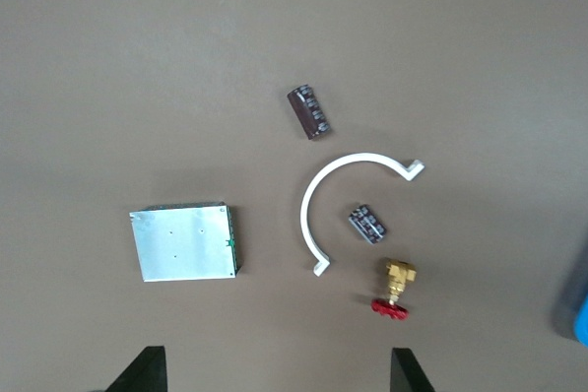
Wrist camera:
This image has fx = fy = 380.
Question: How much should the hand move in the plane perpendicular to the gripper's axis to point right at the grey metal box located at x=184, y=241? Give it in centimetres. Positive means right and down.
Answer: (-14.5, -0.9)

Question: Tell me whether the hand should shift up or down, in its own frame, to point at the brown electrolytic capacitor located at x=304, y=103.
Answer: up

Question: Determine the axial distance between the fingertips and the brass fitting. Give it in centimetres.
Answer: 34.0

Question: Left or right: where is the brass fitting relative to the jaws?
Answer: right

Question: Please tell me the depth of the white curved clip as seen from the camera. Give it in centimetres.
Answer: 47.3

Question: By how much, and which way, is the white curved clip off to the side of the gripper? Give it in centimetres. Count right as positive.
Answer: +15.1

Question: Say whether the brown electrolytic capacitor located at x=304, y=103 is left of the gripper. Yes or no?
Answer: No

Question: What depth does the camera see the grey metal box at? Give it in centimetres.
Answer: 50.1

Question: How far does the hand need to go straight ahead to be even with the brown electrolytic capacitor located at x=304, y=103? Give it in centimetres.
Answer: 30.9

